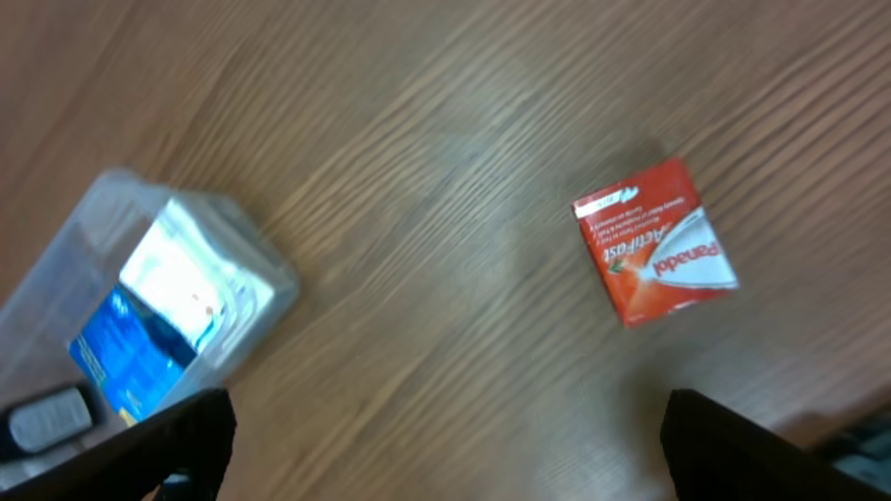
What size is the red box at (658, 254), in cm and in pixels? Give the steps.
Actual size ≈ 8.6 cm
Edges: (624, 180), (682, 306)
Apparent size = √((682 − 624)² + (306 − 180)²) = 139 px
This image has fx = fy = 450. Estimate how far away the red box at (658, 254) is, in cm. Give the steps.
Depth = focal length × actual size ÷ apparent size = 450 × 8.6 ÷ 139 = 27.8 cm
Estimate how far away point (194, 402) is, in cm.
8.4
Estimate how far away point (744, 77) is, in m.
0.285
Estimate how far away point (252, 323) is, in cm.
33.6
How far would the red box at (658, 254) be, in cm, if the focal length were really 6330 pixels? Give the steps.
Depth = focal length × actual size ÷ apparent size = 6330 × 8.6 ÷ 139 = 391.6 cm
